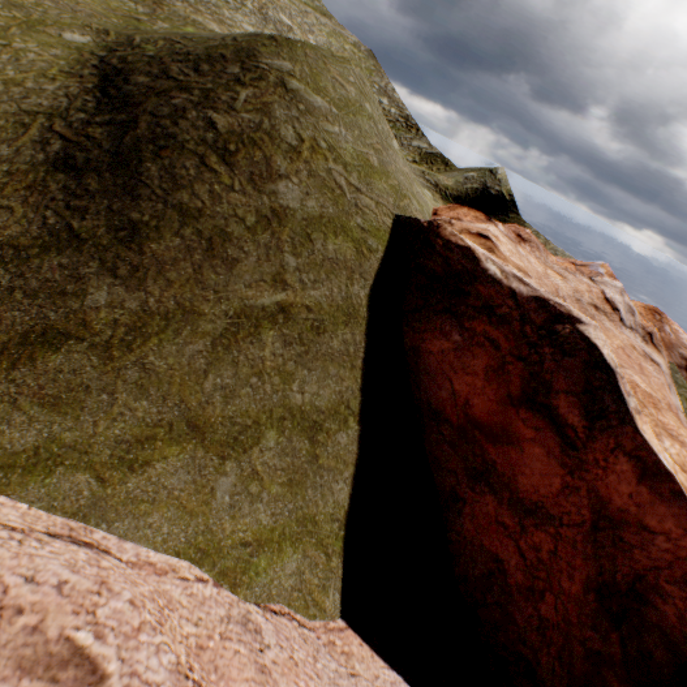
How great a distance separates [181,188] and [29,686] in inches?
521

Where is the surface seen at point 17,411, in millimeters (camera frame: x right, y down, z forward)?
(-8229, 1663, 11339)

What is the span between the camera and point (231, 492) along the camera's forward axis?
41.8 ft

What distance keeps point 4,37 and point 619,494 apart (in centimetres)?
3050

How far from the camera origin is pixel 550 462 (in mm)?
14616

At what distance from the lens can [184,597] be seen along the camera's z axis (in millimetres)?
10760

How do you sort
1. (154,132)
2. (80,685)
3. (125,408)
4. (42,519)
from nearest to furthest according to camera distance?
(80,685) < (42,519) < (125,408) < (154,132)

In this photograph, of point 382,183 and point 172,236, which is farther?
point 382,183

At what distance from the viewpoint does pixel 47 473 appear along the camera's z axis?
1096cm

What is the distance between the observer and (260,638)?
11.4m

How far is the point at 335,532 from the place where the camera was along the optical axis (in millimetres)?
14003

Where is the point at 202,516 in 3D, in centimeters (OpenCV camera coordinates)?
(-383, 472, 1214)

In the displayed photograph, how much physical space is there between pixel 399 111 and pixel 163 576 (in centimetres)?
4957

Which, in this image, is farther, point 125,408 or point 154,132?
point 154,132

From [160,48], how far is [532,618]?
1081 inches

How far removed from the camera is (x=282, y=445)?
14.0m

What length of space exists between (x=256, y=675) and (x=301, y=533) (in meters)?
3.54

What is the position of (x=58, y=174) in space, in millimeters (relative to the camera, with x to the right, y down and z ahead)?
(-9608, -5790, 14457)

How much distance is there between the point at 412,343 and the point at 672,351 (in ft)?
67.6

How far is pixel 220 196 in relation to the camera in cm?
1517

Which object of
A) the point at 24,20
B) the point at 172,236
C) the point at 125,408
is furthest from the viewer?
the point at 24,20

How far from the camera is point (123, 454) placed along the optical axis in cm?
1182

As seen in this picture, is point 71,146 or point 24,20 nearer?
point 71,146
